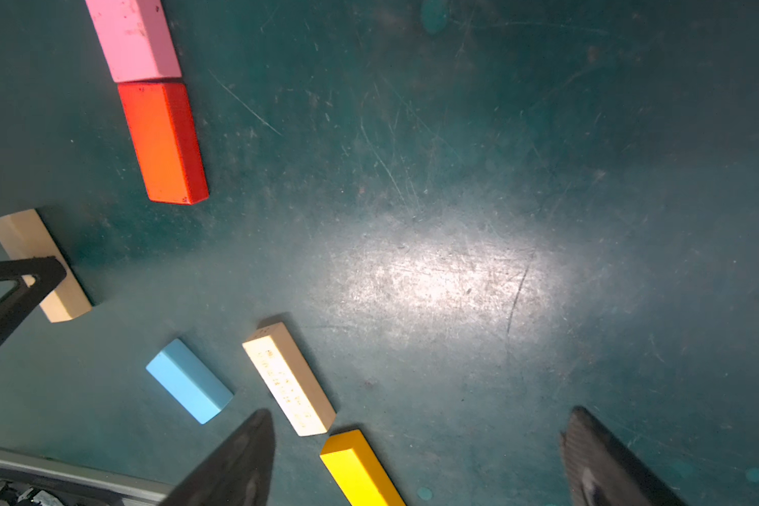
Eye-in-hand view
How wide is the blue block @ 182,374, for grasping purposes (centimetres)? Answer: 3.1
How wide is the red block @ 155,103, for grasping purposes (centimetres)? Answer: 3.4
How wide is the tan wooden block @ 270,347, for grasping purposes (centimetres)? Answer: 2.9
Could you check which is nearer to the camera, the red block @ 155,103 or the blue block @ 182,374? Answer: red block
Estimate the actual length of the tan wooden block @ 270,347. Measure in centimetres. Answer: 7.9
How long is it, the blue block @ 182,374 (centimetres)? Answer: 5.8
